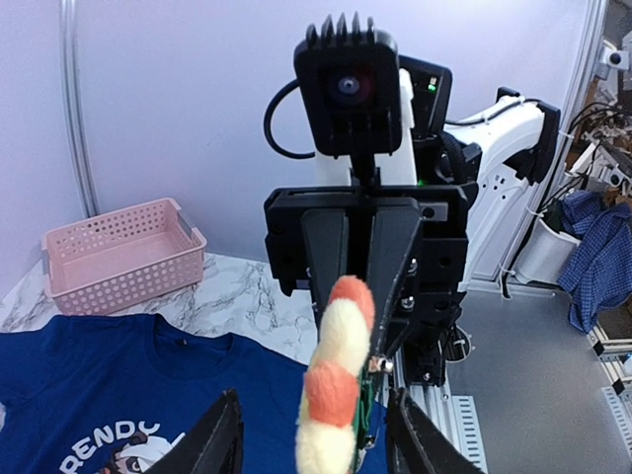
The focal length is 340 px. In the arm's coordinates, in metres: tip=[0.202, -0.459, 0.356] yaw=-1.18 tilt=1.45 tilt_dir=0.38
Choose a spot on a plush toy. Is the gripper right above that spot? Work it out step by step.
Plush toy: pixel (326, 436)
Where the gripper would land: (313, 406)
Offset right in the picture ≈ -0.001 m
Offset up in the picture ≈ -0.023 m
Picture right, in the arm's axes = (cos(yaw), sin(yaw)) = (cos(-1.18), sin(-1.18)) = (0.381, -0.925)
Picture up, in the arm's axes = (-sin(yaw), cos(yaw)) = (0.925, 0.381)
Move = offset right × picture right + offset up × picture up = -0.001 × (0.381, -0.925) + (-0.023) × (0.925, 0.381) = (-0.022, -0.008) m
Target = tip + move = (0.202, -0.459) + (-0.022, -0.008) = (0.180, -0.467) m
Length of the move = √((-0.022)² + (-0.008)²) = 0.023 m
Lined up (within 0.02 m)? 0.023 ≥ 0.02, so no
